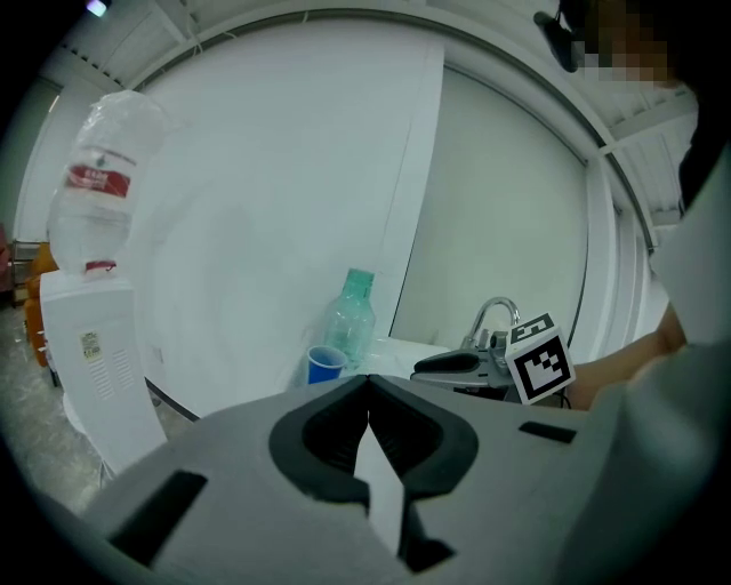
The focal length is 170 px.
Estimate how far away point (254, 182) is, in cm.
48.0
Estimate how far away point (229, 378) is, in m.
0.553
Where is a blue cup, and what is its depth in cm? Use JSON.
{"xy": [326, 360], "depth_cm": 31.9}
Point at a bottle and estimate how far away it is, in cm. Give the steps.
Position in the image: (351, 318)
Endpoints: (328, 313), (373, 323)
Apparent span = √((373 − 328)² + (323 − 313)²) = 46 px
Physical span ≈ 11.0 cm
Depth = focal length × physical span ÷ apparent span = 170 × 11.0 ÷ 46 = 40.7 cm
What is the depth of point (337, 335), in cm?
37.4
